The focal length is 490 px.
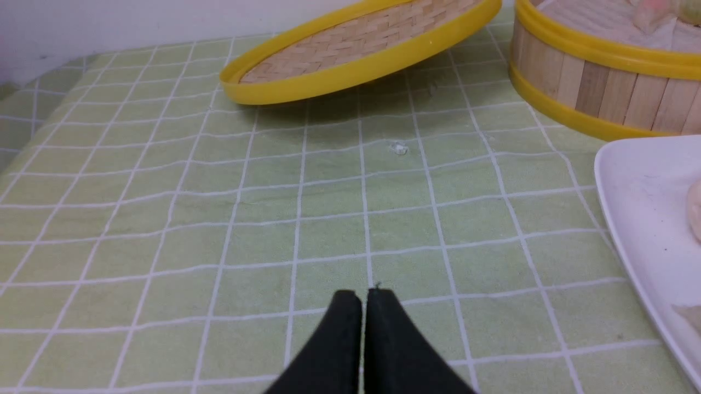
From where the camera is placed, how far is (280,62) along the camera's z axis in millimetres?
512

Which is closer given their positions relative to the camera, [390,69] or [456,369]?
[456,369]

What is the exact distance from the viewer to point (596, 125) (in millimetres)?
374

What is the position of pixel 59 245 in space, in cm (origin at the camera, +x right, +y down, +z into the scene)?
(-20.8, 3.0, 35.3)

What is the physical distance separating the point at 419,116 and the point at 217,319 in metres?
0.244

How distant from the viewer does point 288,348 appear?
269 millimetres

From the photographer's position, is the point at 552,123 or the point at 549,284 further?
the point at 552,123

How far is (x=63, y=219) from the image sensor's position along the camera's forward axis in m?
0.376

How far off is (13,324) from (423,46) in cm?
31.8

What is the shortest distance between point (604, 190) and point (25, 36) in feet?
2.149

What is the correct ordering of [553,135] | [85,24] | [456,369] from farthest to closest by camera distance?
[85,24] > [553,135] > [456,369]

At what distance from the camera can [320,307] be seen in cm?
28.7

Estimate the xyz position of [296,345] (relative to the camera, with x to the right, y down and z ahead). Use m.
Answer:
(-0.031, 0.077, 0.270)

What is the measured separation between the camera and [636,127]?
0.358 meters

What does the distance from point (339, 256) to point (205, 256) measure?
0.090 m

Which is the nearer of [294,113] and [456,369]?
[456,369]

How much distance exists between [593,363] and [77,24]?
63.8cm

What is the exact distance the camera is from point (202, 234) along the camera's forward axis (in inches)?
13.62

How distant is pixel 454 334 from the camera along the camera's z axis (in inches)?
10.44

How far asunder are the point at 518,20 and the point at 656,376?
29.8cm

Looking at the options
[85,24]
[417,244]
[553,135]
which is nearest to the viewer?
[417,244]

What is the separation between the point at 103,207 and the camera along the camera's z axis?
382 mm

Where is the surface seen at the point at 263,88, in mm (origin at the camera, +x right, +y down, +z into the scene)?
(-68, -88, 379)
